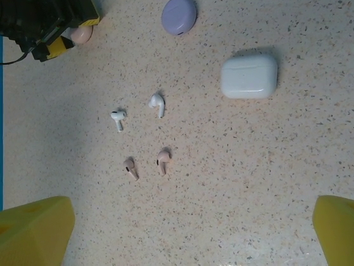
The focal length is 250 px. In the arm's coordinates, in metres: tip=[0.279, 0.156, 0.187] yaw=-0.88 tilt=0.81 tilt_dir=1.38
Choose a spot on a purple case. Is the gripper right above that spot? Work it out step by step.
Purple case: pixel (178, 14)
Where the gripper would land: (295, 172)
Gap right in the image ~ -0.118 m
Gap up in the image ~ 0.190 m
Image right, in the arm's axes = (cos(yaw), sin(yaw)) = (cos(-0.88), sin(-0.88)) = (0.637, -0.771)
Image up, in the arm's axes = (-sin(yaw), cos(yaw)) = (0.771, 0.637)
Move = gap right * image right + gap up * image up = -0.118 * (0.637, -0.771) + 0.190 * (0.771, 0.637) = (0.071, 0.212) m
Target = tip + move = (0.279, 0.156) + (0.071, 0.212) = (0.350, 0.368) m
Length of the move = sqrt(0.071**2 + 0.212**2) = 0.224 m
Lined up (within 0.02 m)? 0.224 >= 0.02, so no
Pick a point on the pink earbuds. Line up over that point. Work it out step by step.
Pink earbuds: pixel (164, 161)
Where the gripper would land: (295, 172)
Gap right in the image ~ -0.156 m
Gap up in the image ~ 0.009 m
Image right, in the arm's axes = (cos(yaw), sin(yaw)) = (cos(-0.88), sin(-0.88)) = (0.637, -0.771)
Image up, in the arm's axes = (-sin(yaw), cos(yaw)) = (0.771, 0.637)
Move = gap right * image right + gap up * image up = -0.156 * (0.637, -0.771) + 0.009 * (0.771, 0.637) = (-0.092, 0.126) m
Target = tip + move = (0.279, 0.156) + (-0.092, 0.126) = (0.187, 0.282) m
Length of the move = sqrt((-0.092)**2 + 0.126**2) = 0.156 m
Lined up already (within 0.02 m)? 0.156 >= 0.02, so no
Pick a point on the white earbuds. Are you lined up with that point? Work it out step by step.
White earbuds: pixel (157, 100)
Where the gripper would land: (295, 172)
Gap right in the image ~ -0.163 m
Gap up in the image ~ 0.089 m
Image right, in the arm's axes = (cos(yaw), sin(yaw)) = (cos(-0.88), sin(-0.88)) = (0.637, -0.771)
Image up, in the arm's axes = (-sin(yaw), cos(yaw)) = (0.771, 0.637)
Move = gap right * image right + gap up * image up = -0.163 * (0.637, -0.771) + 0.089 * (0.771, 0.637) = (-0.035, 0.182) m
Target = tip + move = (0.279, 0.156) + (-0.035, 0.182) = (0.244, 0.338) m
Length of the move = sqrt((-0.035)**2 + 0.182**2) = 0.185 m
Lined up (within 0.02 m)? 0.185 >= 0.02, so no
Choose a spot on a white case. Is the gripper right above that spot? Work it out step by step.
White case: pixel (250, 76)
Where the gripper would land: (295, 172)
Gap right in the image ~ -0.031 m
Gap up in the image ~ 0.094 m
Image right, in the arm's axes = (cos(yaw), sin(yaw)) = (cos(-0.88), sin(-0.88)) = (0.637, -0.771)
Image up, in the arm's axes = (-sin(yaw), cos(yaw)) = (0.771, 0.637)
Move = gap right * image right + gap up * image up = -0.031 * (0.637, -0.771) + 0.094 * (0.771, 0.637) = (0.053, 0.084) m
Target = tip + move = (0.279, 0.156) + (0.053, 0.084) = (0.332, 0.240) m
Length of the move = sqrt(0.053**2 + 0.084**2) = 0.099 m
Lined up (within 0.02 m)? 0.099 >= 0.02, so no
